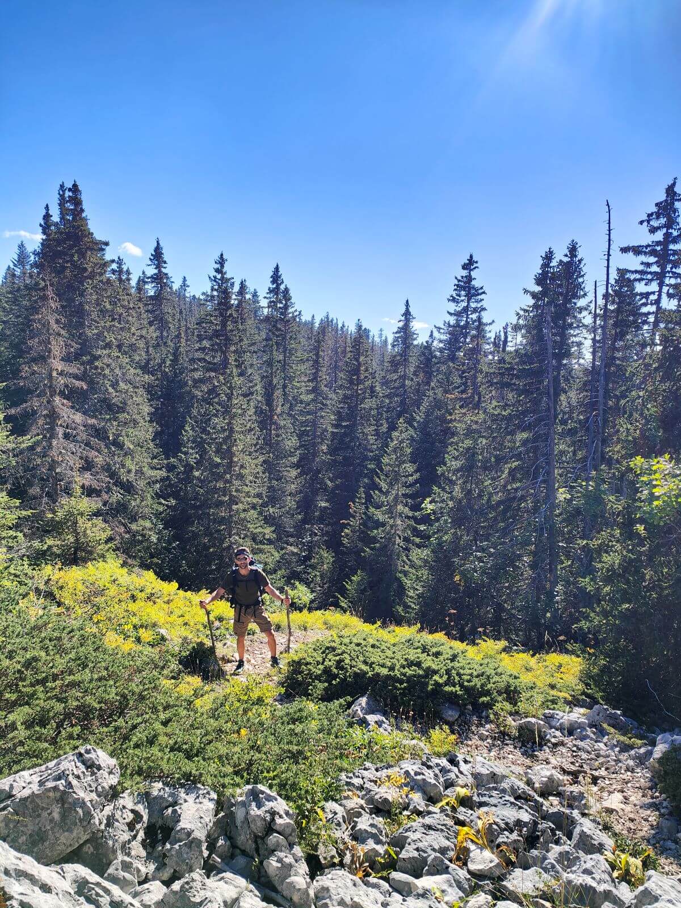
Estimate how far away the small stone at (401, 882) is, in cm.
379.9
